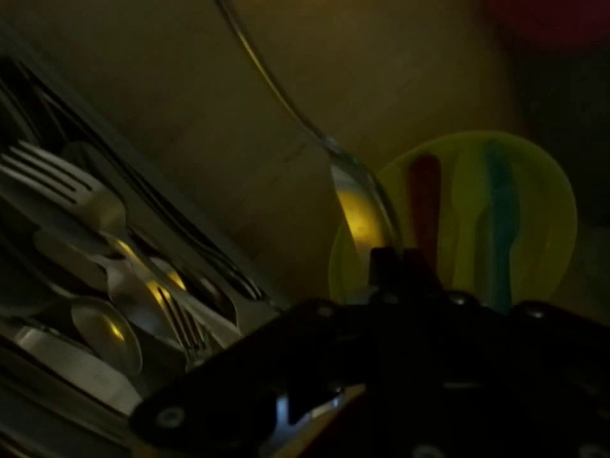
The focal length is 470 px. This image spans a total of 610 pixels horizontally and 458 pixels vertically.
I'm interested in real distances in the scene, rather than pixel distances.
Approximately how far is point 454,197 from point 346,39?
130 millimetres

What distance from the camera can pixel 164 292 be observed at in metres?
0.293

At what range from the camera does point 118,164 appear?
25.1 cm

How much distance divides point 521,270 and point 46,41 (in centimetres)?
34.5

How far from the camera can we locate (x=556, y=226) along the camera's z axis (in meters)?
0.338

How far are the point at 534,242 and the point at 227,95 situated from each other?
24.6 centimetres

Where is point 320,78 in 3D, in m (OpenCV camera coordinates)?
(0.009, -0.090, 0.278)

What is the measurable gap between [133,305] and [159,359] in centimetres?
6.1

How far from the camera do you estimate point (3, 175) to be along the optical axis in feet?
0.764

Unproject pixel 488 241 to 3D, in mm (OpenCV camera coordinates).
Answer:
(131, 9, 333)

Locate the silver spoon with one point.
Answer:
[347, 172]

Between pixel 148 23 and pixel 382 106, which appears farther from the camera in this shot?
pixel 382 106

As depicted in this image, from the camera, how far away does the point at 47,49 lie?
0.811 ft

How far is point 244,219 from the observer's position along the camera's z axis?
0.308m

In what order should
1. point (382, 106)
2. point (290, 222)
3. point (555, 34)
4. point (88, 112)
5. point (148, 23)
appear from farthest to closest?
point (290, 222), point (382, 106), point (148, 23), point (88, 112), point (555, 34)

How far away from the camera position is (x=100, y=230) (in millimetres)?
260

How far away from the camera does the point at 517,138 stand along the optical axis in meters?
0.303

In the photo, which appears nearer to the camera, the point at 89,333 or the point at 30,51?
the point at 30,51
